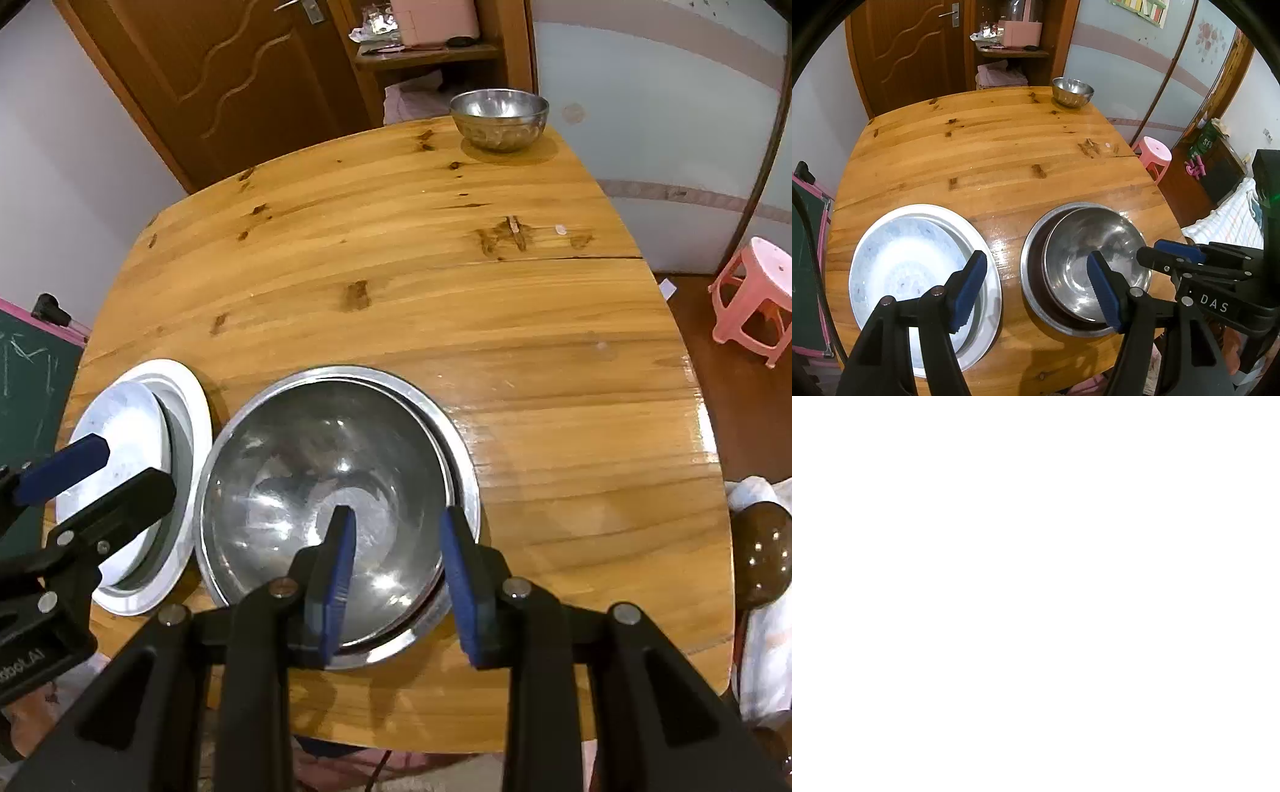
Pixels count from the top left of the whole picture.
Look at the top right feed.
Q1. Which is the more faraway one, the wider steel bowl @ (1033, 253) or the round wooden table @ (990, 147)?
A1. the round wooden table

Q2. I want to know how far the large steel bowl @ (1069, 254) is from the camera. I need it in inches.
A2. about 7.8 in

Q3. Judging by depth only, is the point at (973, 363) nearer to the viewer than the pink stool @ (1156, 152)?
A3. yes

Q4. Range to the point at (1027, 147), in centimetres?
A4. about 33.4 cm

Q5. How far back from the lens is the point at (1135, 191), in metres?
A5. about 0.313 m

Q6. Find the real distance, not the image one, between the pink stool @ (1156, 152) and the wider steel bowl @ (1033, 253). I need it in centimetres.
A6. about 126.3 cm

